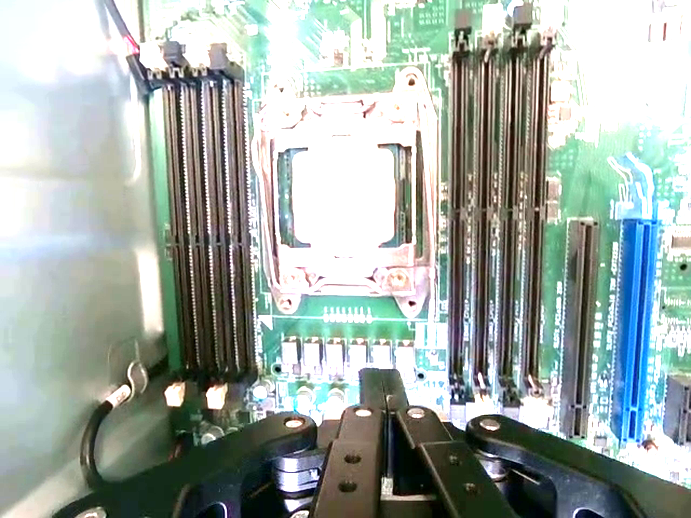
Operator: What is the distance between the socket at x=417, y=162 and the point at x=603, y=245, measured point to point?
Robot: about 8.2 cm
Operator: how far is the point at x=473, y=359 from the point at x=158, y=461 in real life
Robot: about 15.7 cm
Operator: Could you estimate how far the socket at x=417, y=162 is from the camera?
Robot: about 17.3 cm
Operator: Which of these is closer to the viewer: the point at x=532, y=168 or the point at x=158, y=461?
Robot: the point at x=532, y=168
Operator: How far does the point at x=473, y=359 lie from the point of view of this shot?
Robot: about 18.0 cm
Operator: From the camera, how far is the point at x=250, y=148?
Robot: about 19.0 cm
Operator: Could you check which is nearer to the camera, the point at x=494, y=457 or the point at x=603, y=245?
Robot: the point at x=494, y=457
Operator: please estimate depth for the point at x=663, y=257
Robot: about 16.7 cm
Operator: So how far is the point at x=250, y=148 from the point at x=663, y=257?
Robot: about 17.7 cm
